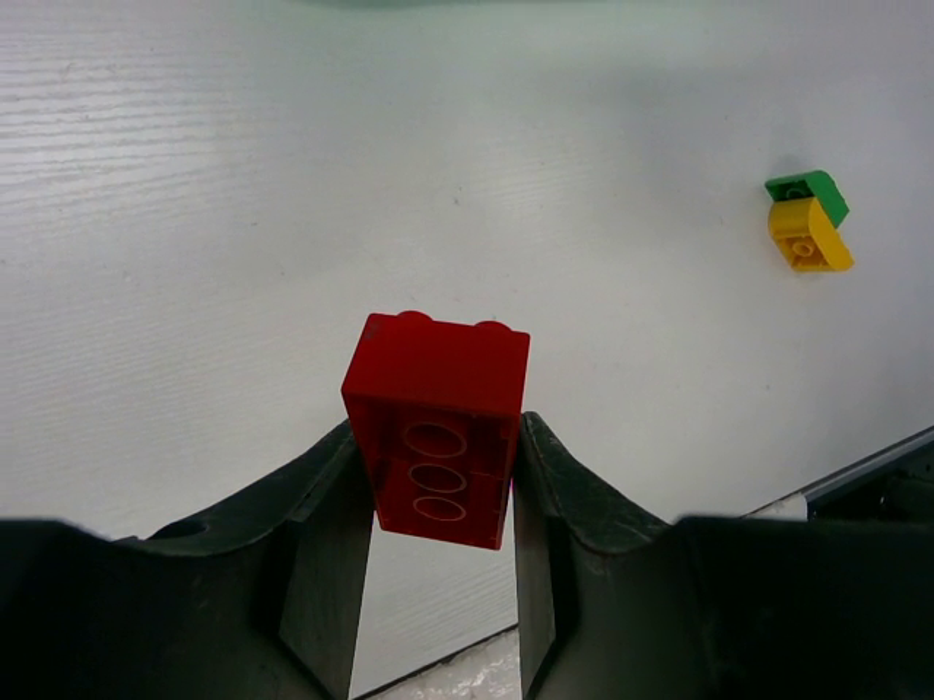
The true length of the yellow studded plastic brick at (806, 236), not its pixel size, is 2.3 inches.
